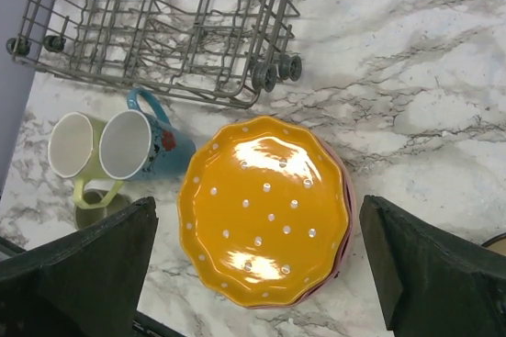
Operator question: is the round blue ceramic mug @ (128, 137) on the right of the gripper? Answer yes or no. no
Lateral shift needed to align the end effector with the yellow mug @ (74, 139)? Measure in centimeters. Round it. left by 25 centimeters
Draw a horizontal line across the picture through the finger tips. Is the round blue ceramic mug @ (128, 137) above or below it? above
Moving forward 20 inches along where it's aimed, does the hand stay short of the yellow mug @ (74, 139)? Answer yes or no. no
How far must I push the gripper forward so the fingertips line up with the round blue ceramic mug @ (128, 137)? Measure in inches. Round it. 9 inches
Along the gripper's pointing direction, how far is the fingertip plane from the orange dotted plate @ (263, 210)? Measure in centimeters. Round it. 12 centimeters
